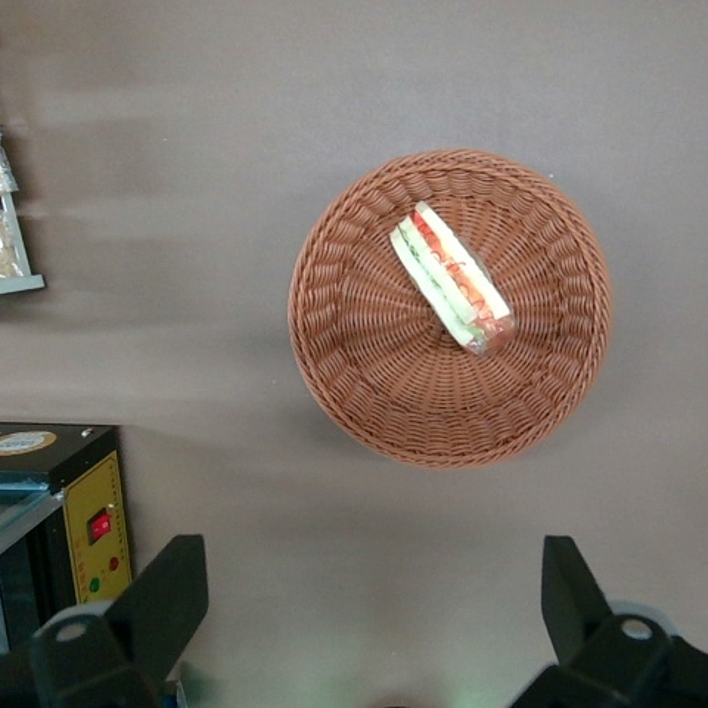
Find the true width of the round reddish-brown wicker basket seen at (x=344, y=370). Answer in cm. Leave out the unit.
29.0
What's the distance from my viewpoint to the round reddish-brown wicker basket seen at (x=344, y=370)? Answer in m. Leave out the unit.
0.566
